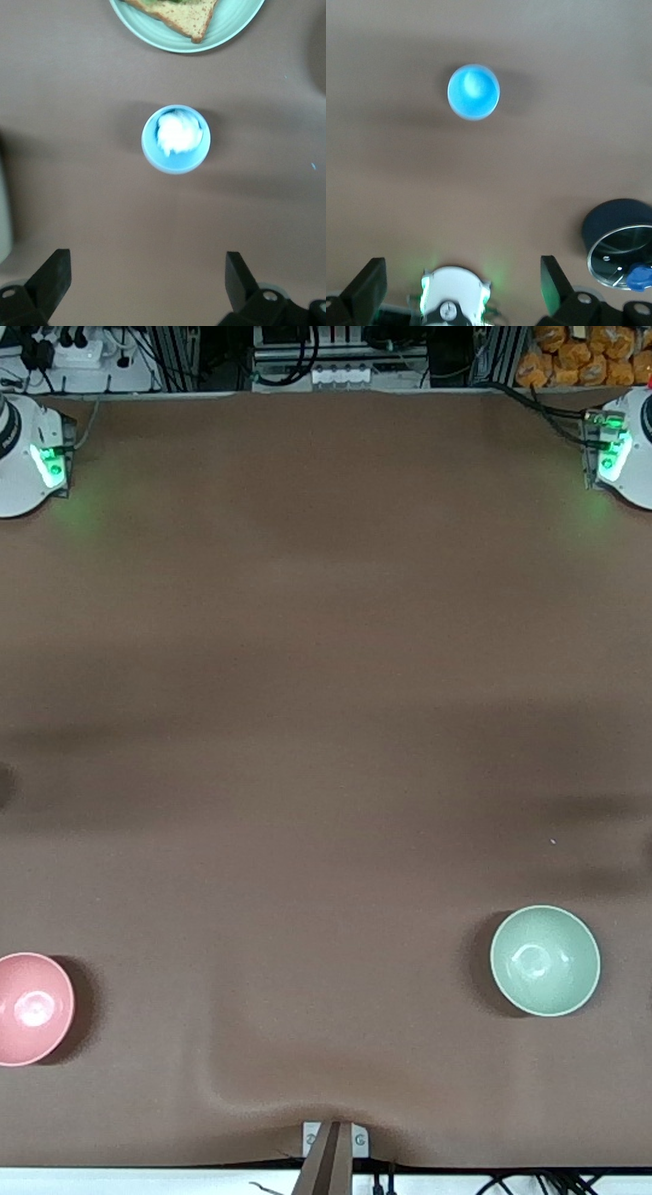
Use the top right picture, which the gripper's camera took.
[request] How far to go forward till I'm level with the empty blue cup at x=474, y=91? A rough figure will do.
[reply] 0.30 m in the pointing direction.
